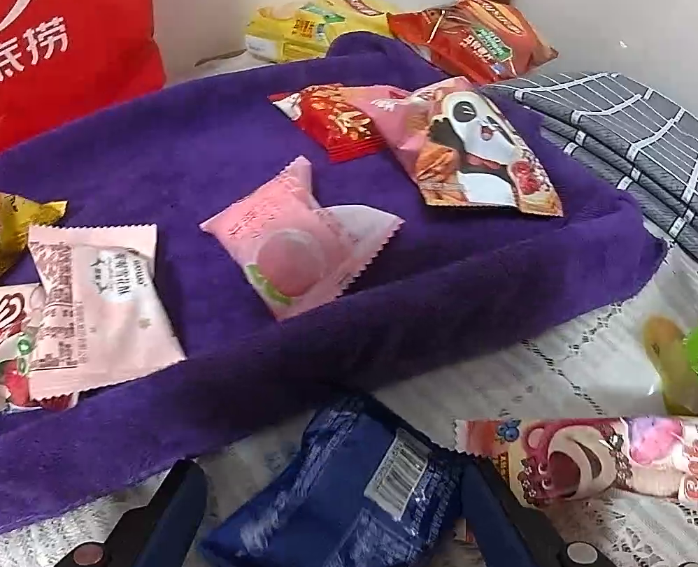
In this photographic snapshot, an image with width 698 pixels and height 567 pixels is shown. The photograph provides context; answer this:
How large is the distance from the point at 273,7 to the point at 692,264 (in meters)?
0.391

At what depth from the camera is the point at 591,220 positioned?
143 millimetres

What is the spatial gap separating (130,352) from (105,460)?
36mm

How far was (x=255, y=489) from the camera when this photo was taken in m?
0.109

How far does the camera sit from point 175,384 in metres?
0.094

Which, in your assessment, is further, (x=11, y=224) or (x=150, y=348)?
(x=11, y=224)

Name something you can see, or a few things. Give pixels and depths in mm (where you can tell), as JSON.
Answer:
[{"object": "purple towel", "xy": [410, 276]}, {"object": "blue snack pack", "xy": [341, 534], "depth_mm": 87}, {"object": "desk", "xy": [586, 360], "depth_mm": 145}]

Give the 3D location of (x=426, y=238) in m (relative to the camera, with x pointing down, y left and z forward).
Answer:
(-0.020, -0.032, 0.179)

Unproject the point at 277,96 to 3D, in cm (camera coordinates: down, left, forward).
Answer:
(-11.5, 4.2, 24.2)

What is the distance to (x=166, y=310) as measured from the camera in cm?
14.8

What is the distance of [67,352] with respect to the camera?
0.344 ft

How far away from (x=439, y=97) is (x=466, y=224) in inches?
2.25

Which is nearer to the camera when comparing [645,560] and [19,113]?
[645,560]

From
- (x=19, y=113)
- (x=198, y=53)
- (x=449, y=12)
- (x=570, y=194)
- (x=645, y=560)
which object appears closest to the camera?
(x=645, y=560)

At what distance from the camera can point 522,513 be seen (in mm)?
78

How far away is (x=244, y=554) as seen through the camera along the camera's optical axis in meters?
0.082

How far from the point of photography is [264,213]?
15.3cm

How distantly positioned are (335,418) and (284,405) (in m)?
0.015
